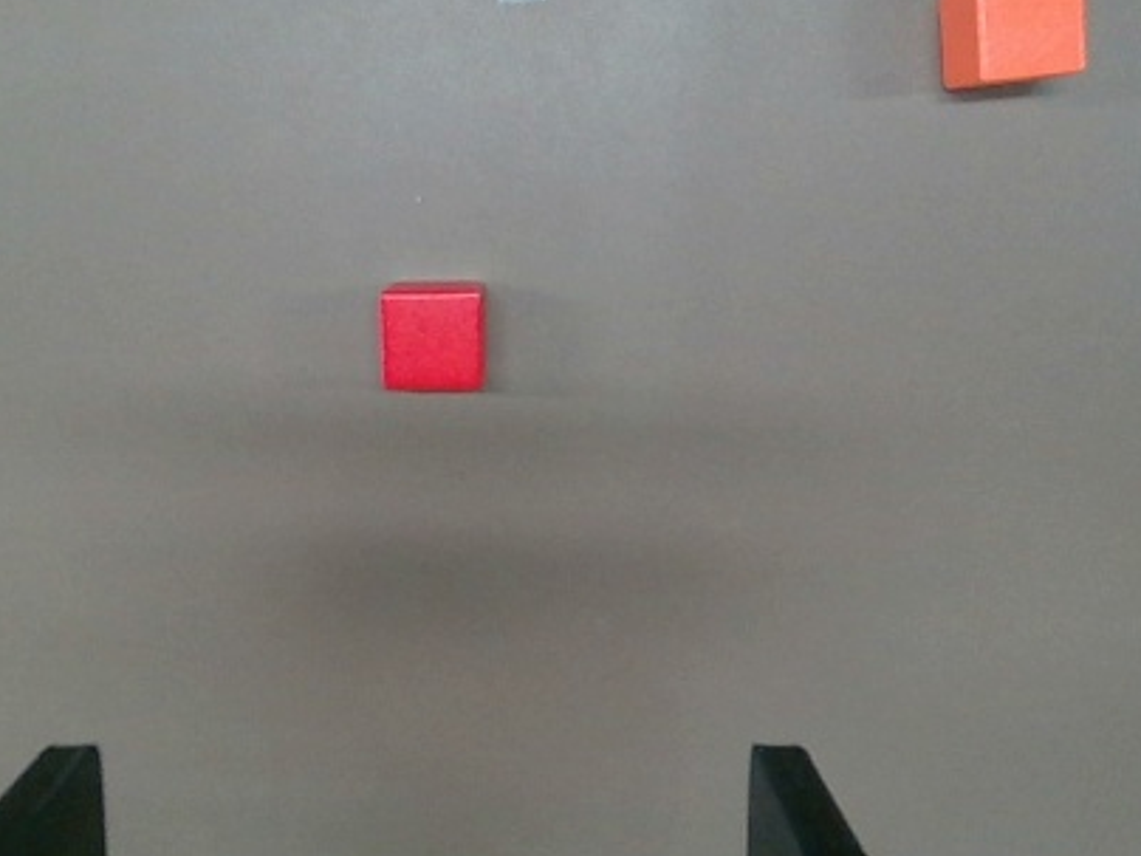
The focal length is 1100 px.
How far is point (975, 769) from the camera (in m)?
0.62
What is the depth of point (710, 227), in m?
0.57
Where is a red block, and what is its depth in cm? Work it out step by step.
Position in the image: (436, 323)
Edges: (433, 283), (433, 391)
Apparent size = 391 - 283 = 108 px
Real size: about 5.3 cm
Distance = focal length * real size / apparent size = 1100 * 5.3 / 108 = 54.0 cm
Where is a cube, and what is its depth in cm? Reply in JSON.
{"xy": [1012, 26], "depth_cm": 51.0}
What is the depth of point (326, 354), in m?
0.59
